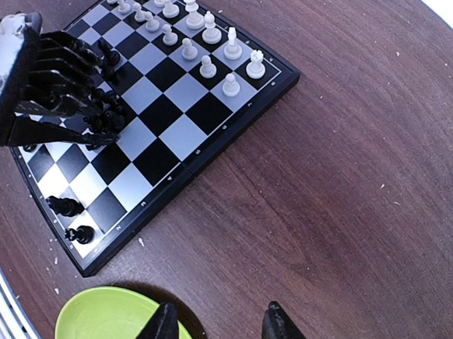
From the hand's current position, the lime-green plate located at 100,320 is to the left.
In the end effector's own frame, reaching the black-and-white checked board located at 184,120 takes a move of 30 millimeters to the left, 36 millimeters up and 169 millimeters forward.
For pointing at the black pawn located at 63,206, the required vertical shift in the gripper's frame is down.
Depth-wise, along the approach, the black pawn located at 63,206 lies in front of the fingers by 119 millimeters.
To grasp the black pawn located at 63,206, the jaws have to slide left.
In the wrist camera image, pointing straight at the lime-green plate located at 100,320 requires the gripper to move down.
